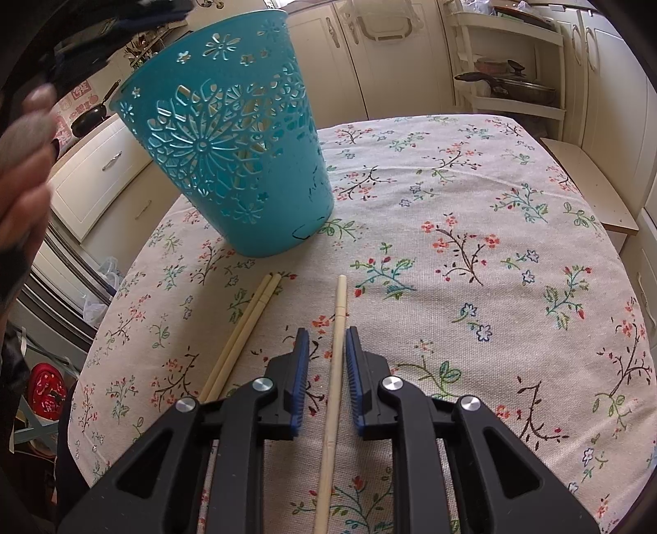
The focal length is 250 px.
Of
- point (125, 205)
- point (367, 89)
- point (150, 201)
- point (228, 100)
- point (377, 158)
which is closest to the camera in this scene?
point (228, 100)

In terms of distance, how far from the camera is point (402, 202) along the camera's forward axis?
183 millimetres

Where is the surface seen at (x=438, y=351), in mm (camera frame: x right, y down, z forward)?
(54, 37, 111)

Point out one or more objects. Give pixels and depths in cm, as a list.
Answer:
- single chopstick [334,357]: 12.6 cm
- floral tablecloth [493,246]: 13.5 cm
- basket [230,148]: 11.6 cm

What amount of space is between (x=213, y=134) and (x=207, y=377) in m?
0.143

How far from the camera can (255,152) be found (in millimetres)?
125

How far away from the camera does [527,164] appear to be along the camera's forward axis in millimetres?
165

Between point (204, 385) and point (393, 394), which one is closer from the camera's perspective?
point (393, 394)

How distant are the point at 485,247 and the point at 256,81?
164 millimetres

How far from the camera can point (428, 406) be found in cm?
6.7

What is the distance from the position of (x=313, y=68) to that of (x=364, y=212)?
3.136 ft

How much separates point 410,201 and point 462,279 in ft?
0.259

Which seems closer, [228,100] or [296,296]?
[228,100]

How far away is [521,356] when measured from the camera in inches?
3.63

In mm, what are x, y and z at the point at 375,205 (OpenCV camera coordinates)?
(37, -55, 190)

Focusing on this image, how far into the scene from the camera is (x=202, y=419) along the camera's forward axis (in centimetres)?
6.4

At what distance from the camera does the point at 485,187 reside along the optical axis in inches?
6.54

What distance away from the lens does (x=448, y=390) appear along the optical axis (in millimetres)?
98
